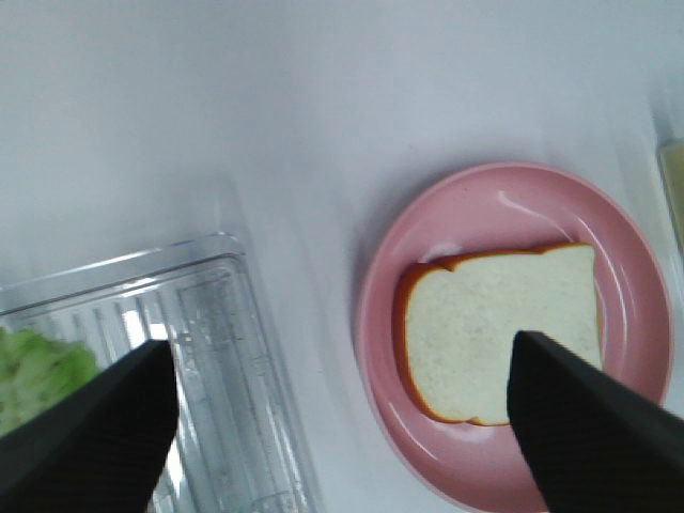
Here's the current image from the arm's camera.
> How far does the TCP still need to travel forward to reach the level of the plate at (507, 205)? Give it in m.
0.23 m from the fingertips.
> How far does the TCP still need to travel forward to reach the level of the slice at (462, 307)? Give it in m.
0.18 m from the fingertips.
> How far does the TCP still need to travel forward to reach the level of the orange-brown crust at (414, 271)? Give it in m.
0.19 m from the fingertips.
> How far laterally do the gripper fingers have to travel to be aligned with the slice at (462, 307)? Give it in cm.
Close to 8 cm to the right.
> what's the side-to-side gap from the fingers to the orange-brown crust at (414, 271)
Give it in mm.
It's 48 mm to the right.
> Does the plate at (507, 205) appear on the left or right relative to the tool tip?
Right!
